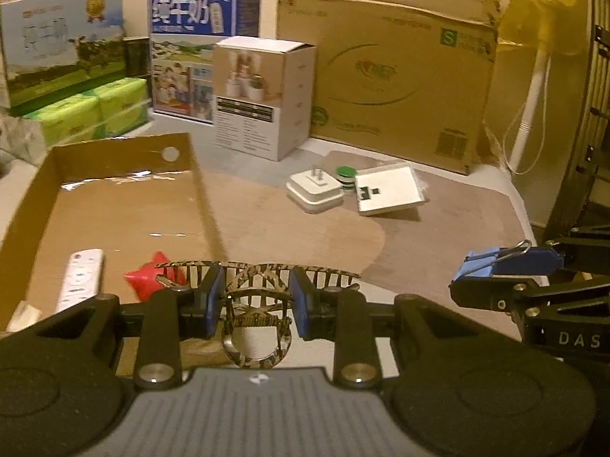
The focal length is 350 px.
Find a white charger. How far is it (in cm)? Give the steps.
Location: (312, 190)
Opposite edges: (290, 198), (340, 183)
Apparent size = √((340 − 290)² + (198 − 183)²) = 52 px
Actual size ≈ 7.0 cm
Depth = focal length × actual size / apparent size = 350 × 7.0 / 52 = 47.1 cm
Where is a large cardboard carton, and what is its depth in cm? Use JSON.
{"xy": [402, 74], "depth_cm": 52.6}
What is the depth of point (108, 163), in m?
0.477
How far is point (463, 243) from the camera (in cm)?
39.4
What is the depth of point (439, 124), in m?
0.536
